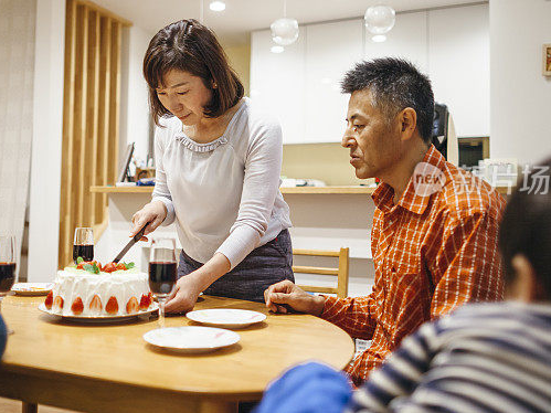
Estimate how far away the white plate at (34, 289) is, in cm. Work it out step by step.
Opposite edges: (11, 289), (51, 288)
True size ~ 12.0 cm
Size in pixels = sqrt((51 - 11)**2 + (289 - 288)**2) = 40 px
Focal length ~ 540 px
Depth = focal length * true size / size in pixels = 540 * 12.0 / 40 = 162.0 cm
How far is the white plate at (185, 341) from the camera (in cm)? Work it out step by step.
Opposite edges: (142, 336), (239, 341)
True size ~ 18.1 cm
Size in pixels = sqrt((239 - 142)**2 + (341 - 336)**2) = 97 px
Depth = focal length * true size / size in pixels = 540 * 18.1 / 97 = 100.8 cm
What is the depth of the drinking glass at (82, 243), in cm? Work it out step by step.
Opposite edges: (84, 227), (83, 260)
True size ~ 9.9 cm
Size in pixels = sqrt((84 - 83)**2 + (260 - 227)**2) = 33 px
Depth = focal length * true size / size in pixels = 540 * 9.9 / 33 = 162.0 cm
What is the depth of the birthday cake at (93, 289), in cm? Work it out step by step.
Opposite edges: (43, 303), (154, 303)
True size ~ 24.8 cm
Size in pixels = 154 - 43 = 111 px
Depth = focal length * true size / size in pixels = 540 * 24.8 / 111 = 120.6 cm
